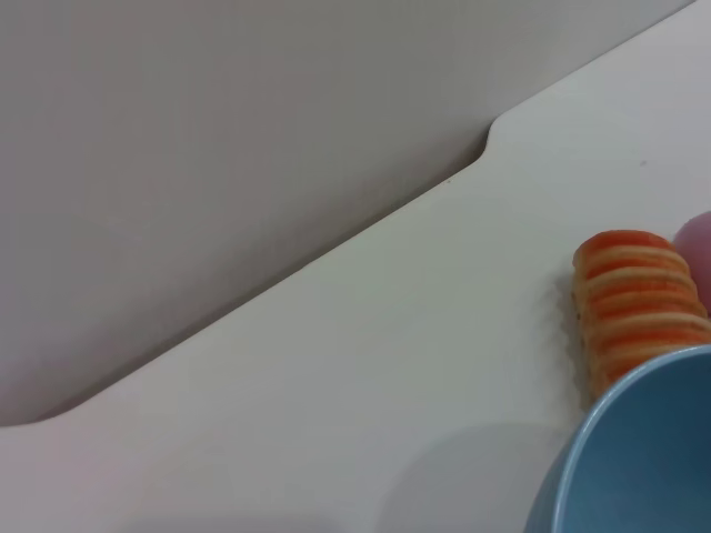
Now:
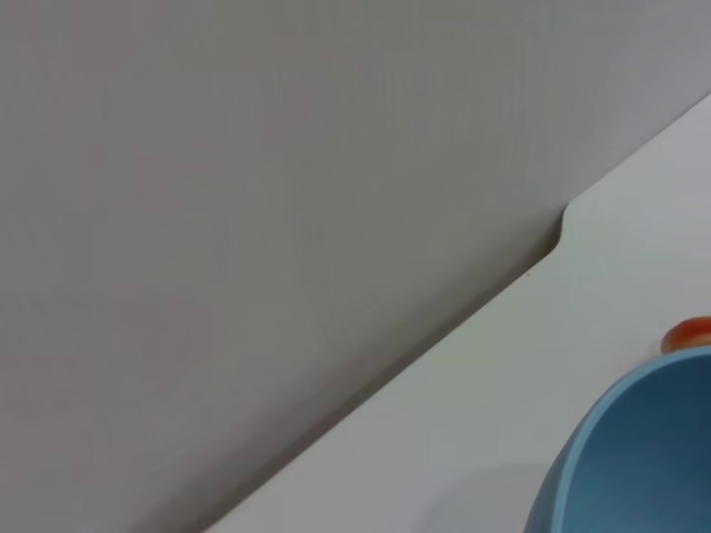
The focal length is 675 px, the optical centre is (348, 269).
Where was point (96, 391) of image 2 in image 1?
out of view
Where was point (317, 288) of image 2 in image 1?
[218, 153]
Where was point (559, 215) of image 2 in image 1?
[486, 128]
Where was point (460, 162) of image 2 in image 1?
[391, 37]
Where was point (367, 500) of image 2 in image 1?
[253, 388]
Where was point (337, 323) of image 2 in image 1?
[239, 201]
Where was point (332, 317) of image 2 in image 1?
[234, 192]
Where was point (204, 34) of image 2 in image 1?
out of view
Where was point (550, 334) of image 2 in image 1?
[464, 241]
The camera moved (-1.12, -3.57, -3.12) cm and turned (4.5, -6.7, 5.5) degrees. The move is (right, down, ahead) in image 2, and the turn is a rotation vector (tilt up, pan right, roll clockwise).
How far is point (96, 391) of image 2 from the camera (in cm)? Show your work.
In image 1: out of view, so can't triangulate
Depth ≈ 30.0 cm
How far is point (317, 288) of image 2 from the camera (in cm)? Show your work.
In image 1: (218, 153)
Lens distortion: small
With the camera's turn undone = (218, 153) rotated by (-4.5, 6.7, -5.5) degrees = (292, 217)
Parallax in y = 217 − 288 = -71 px
Pixels from centre = 217 − 269 = -52 px
Depth = (focal length × move down − pixels from centre × move ahead) ÷ parallax = (675 × (-3.57) − (-52) × (-3.12)) ÷ (-71) = (-2409.75 − 162.24) ÷ (-71) = -2571.99 ÷ (-71) = 36.2 cm
